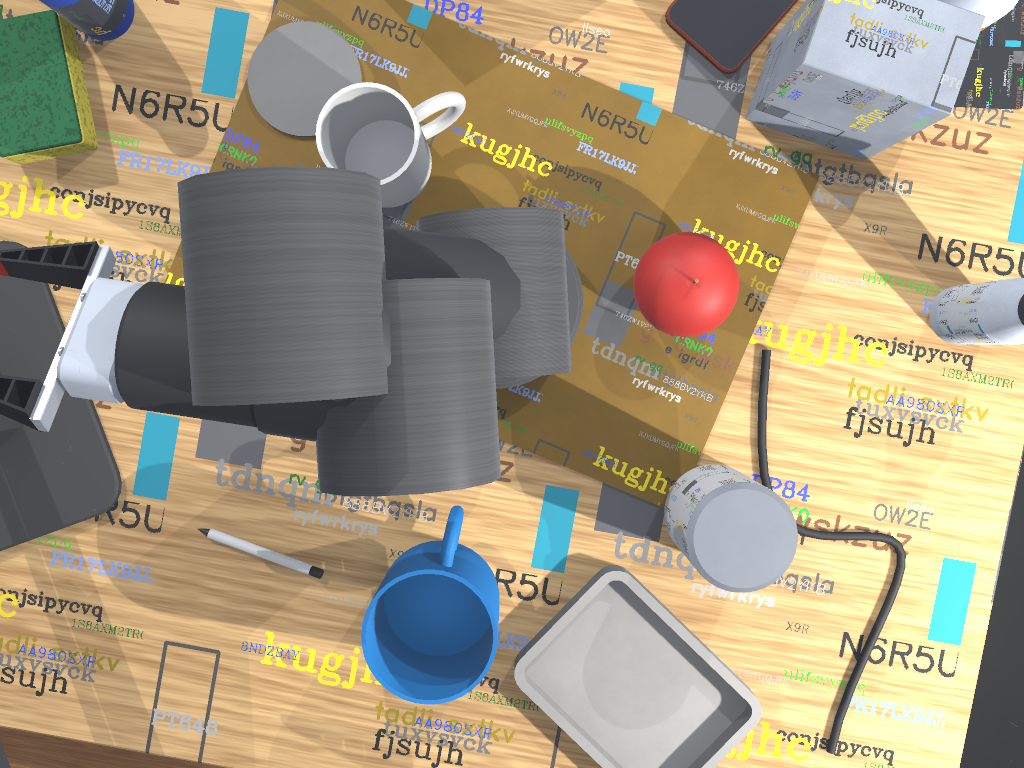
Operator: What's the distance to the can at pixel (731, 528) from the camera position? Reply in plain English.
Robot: Roughly 68.6 cm from the viewpoint.
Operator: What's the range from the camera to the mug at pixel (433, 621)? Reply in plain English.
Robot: Looks like 79.8 cm.
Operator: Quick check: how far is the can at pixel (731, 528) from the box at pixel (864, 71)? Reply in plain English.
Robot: I'd say 29.8 cm.
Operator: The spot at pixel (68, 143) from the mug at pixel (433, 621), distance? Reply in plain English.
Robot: ~44.4 cm
